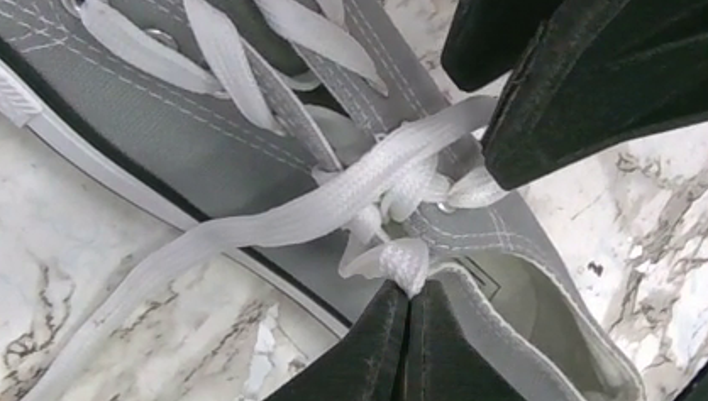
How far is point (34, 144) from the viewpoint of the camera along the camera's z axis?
0.653 feet

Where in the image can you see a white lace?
(283,210)

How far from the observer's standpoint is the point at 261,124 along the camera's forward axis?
175 mm

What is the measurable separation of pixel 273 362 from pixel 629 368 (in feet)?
0.368

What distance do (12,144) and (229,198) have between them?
0.056 m

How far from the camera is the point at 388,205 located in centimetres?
17.2

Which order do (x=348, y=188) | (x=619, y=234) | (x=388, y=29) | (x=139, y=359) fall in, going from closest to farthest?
(x=348, y=188) → (x=388, y=29) → (x=139, y=359) → (x=619, y=234)

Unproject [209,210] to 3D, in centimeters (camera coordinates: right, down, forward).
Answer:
(-3.6, 0.3, 19.4)

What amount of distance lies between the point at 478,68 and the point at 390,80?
0.074 ft

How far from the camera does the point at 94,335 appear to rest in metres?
0.211

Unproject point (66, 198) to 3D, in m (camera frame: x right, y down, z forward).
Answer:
(-0.075, 0.000, 0.204)

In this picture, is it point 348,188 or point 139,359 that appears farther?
point 139,359

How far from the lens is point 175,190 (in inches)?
7.46

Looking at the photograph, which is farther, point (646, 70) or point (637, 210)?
point (637, 210)

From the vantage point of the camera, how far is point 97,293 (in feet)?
0.692

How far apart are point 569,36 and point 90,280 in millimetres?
145

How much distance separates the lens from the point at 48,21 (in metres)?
0.165

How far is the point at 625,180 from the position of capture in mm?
307
